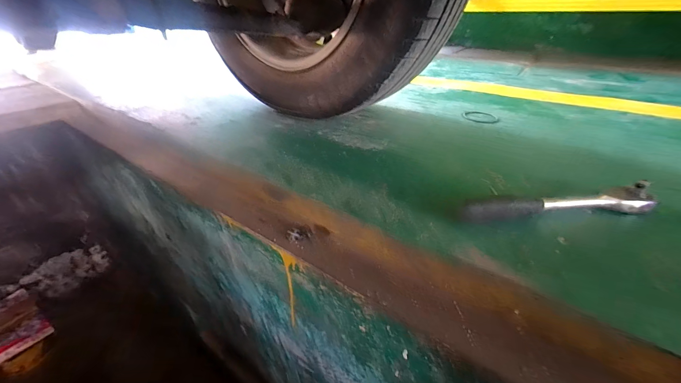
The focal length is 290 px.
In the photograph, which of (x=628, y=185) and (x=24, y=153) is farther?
(x=24, y=153)

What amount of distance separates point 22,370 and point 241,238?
6.180 feet

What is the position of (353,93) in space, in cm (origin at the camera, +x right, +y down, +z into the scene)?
(2.5, -18.5, 54.5)

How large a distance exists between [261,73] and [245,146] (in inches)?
8.12

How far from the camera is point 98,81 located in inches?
71.43

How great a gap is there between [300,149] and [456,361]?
0.398m

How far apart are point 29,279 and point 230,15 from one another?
207.9 cm

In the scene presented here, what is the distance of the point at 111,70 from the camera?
1.813m

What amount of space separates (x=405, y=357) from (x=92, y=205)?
216.2 centimetres

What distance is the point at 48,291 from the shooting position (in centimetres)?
166.8

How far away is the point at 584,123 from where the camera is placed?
621mm

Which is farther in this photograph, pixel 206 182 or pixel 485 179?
pixel 206 182

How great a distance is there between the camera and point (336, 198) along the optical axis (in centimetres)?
41.0

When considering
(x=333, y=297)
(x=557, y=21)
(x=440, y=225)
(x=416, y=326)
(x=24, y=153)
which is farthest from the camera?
(x=24, y=153)

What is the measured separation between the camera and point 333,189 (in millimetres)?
426

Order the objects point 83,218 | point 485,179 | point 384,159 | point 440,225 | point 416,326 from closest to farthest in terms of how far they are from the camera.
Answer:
1. point 416,326
2. point 440,225
3. point 485,179
4. point 384,159
5. point 83,218

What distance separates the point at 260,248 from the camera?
452 mm

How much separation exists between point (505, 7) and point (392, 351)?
1280mm

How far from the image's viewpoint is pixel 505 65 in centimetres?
114.6

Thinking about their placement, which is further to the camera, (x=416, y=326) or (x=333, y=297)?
(x=333, y=297)

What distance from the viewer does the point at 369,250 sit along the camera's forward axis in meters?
0.383

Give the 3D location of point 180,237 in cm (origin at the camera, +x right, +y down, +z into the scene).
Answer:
(-38.6, 11.1, 69.7)

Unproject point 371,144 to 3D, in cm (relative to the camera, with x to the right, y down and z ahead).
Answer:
(5.8, -8.7, 53.8)
